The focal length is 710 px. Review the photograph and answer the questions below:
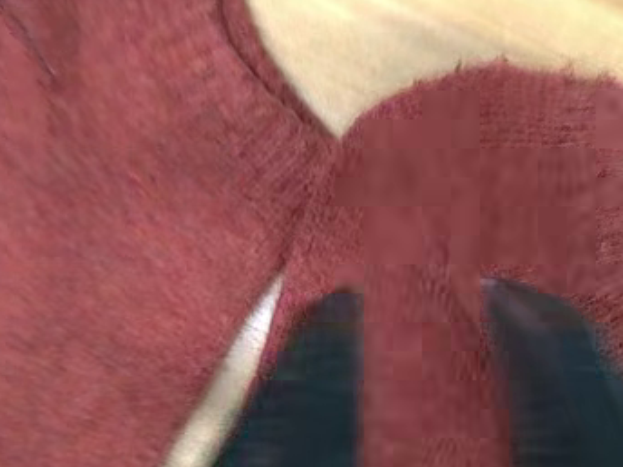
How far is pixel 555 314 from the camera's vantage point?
0.303 ft

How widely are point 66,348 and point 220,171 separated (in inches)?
1.82

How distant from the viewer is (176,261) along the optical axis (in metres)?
0.143

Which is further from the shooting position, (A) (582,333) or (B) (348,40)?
(B) (348,40)

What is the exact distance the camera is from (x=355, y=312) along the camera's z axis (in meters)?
0.098

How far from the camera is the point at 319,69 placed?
0.502 feet

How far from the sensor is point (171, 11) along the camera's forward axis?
14.3 centimetres

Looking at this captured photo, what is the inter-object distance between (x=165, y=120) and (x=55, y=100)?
0.075ft

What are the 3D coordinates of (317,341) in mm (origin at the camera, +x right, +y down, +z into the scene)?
(1, 13, 86)

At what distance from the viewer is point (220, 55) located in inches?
5.63

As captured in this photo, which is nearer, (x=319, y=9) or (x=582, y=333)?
(x=582, y=333)

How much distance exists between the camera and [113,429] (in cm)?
14.1

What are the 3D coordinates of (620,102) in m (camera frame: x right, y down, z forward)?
(0.064, -0.027, 0.142)

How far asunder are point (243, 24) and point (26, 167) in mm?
53

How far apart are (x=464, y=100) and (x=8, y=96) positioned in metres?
0.091

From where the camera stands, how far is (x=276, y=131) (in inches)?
5.63

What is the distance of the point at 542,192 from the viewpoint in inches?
5.22

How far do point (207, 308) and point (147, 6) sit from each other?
0.062 meters

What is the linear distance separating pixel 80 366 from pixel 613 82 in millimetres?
124

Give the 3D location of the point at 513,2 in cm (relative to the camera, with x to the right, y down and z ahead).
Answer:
(4.5, -5.1, 15.2)

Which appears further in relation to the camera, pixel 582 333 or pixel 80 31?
pixel 80 31
